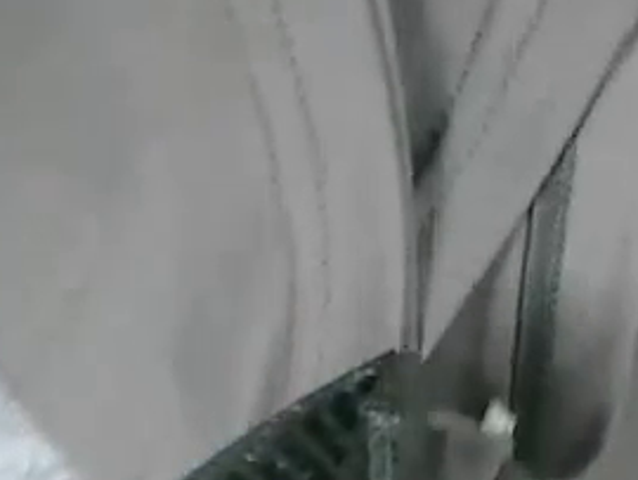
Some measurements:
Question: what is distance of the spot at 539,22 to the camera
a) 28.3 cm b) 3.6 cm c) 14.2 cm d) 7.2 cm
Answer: c

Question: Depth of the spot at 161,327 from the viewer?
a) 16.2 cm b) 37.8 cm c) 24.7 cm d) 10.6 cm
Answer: a

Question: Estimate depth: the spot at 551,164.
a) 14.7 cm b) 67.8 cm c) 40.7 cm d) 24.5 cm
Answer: a

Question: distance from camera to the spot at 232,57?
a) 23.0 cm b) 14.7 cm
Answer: b

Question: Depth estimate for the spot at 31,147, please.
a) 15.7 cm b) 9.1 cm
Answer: a

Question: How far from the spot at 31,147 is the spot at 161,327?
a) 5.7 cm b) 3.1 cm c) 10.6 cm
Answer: b

